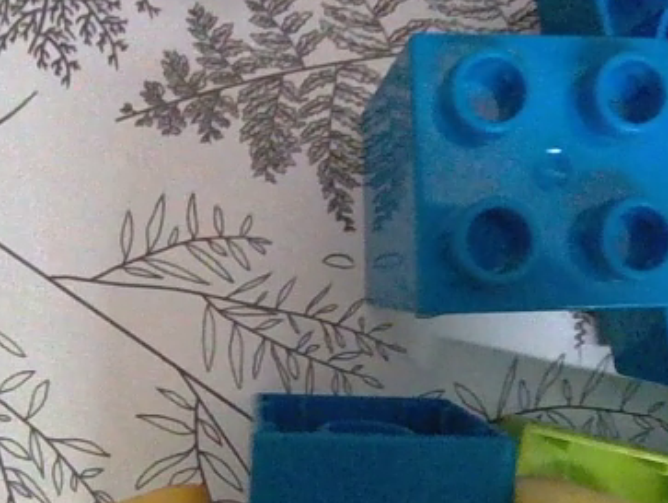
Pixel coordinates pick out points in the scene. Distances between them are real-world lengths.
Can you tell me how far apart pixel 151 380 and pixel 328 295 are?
0.031 metres

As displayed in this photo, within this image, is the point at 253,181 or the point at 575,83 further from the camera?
the point at 253,181

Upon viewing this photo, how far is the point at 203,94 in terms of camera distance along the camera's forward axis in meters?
0.115

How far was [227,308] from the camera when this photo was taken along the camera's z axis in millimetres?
114

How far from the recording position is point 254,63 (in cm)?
11.6

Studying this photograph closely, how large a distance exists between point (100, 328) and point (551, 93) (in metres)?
0.075

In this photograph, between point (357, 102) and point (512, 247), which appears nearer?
point (512, 247)

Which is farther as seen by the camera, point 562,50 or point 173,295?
point 173,295

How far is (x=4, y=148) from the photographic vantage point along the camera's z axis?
112 mm

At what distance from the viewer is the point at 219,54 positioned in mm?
116

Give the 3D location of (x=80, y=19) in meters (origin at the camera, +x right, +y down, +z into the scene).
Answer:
(-0.040, -0.037, 0.114)

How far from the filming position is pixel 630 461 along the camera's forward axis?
0.359 feet

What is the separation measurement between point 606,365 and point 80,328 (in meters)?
0.086

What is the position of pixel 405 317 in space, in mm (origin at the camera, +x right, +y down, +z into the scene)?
(12, 11, 117)

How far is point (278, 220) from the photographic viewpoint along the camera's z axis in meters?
0.116

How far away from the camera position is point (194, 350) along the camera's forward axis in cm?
11.3

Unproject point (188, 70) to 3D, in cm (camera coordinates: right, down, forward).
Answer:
(-2.3, -2.9, 11.5)

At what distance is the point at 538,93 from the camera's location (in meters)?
0.081

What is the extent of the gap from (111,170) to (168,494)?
2.05 inches

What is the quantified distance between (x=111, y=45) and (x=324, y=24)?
34 mm

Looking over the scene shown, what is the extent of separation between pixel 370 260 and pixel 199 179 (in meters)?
0.030
